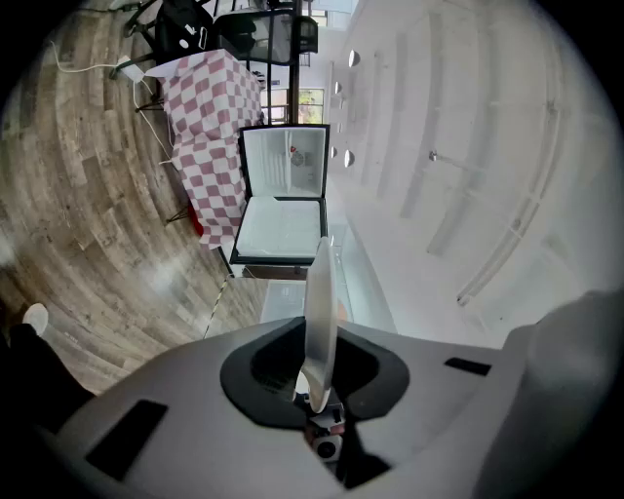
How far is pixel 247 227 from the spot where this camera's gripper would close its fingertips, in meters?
0.646

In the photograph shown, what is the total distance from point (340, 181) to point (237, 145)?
4.303 m

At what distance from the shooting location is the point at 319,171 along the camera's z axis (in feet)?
2.597

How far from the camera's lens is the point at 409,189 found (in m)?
3.099

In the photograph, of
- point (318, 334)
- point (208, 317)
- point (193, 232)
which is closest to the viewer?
point (318, 334)

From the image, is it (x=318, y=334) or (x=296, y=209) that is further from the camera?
(x=296, y=209)

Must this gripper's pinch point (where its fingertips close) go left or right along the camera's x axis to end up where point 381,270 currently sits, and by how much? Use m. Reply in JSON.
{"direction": "right", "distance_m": 1.207}

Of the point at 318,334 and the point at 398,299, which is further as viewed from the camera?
the point at 398,299

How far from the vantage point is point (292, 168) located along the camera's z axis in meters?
0.903

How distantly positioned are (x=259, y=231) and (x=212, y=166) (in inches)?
16.86

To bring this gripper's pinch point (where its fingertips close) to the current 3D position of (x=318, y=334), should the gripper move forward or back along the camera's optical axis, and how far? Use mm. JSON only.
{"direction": "back", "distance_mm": 18}

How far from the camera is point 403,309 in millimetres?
1803

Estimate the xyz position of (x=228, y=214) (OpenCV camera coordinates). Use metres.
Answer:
(-0.487, -0.191, 0.789)

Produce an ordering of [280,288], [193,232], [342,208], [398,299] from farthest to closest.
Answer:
1. [342,208]
2. [280,288]
3. [398,299]
4. [193,232]

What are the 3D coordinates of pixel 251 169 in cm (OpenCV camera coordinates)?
(-34.1, -44.3, 74.0)

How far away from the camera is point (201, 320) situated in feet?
4.130

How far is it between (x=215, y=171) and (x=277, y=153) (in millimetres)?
405

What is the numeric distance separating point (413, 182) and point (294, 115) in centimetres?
331.7

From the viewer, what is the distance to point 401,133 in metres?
2.851

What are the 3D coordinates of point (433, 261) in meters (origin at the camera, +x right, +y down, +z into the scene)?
(2.389, 0.282, 2.396)

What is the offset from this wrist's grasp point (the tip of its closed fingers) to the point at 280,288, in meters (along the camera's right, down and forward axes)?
(-0.799, 1.006, 3.501)

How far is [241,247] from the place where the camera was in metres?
0.606

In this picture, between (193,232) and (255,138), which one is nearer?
(255,138)

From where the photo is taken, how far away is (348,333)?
8.0 cm

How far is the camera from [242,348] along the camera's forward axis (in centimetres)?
6.3

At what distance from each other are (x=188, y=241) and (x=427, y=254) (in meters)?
3.787
